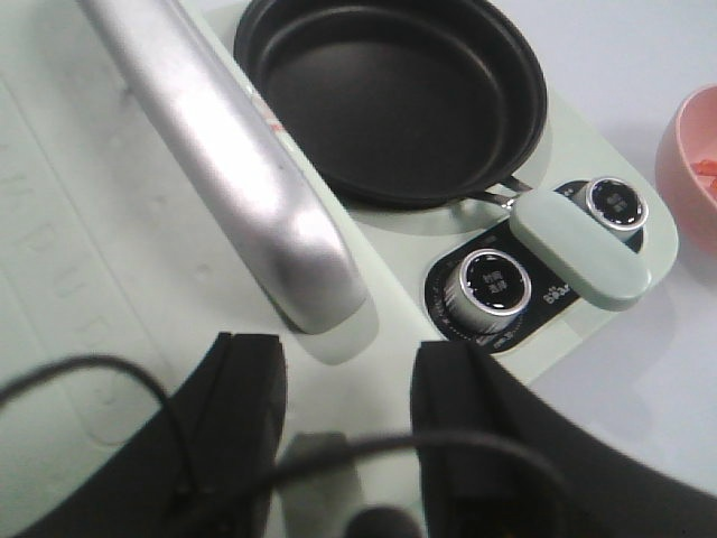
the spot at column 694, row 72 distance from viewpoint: 45.7 centimetres
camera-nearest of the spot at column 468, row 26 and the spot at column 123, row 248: the spot at column 123, row 248
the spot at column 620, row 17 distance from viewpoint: 47.7 centimetres
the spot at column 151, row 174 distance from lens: 17.3 centimetres
